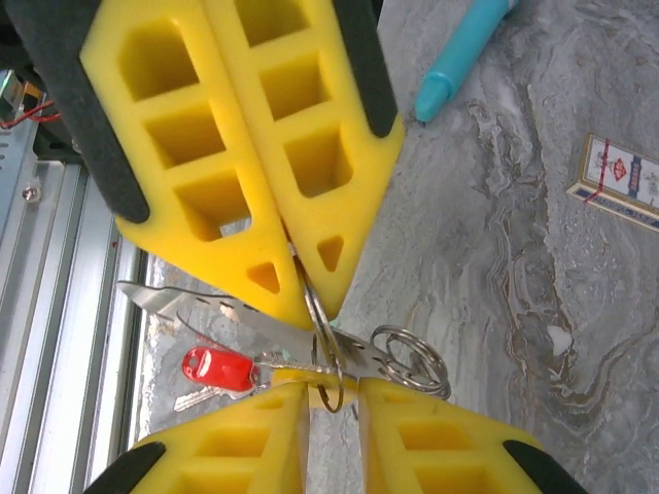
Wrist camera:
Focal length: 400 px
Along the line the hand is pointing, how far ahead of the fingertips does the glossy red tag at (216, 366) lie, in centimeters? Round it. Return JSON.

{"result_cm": 12}

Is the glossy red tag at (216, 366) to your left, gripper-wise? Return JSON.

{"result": true}

